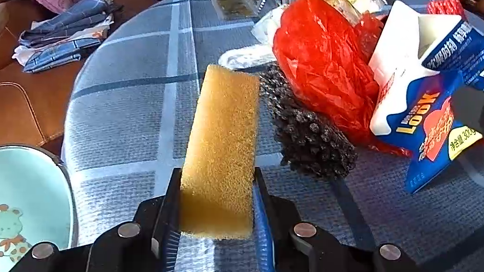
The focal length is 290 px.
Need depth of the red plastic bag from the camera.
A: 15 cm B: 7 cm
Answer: A: 15 cm
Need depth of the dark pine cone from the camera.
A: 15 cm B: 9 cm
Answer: A: 15 cm
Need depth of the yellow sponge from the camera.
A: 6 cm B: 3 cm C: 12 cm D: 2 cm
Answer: C: 12 cm
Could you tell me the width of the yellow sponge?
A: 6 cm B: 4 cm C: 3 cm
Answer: C: 3 cm
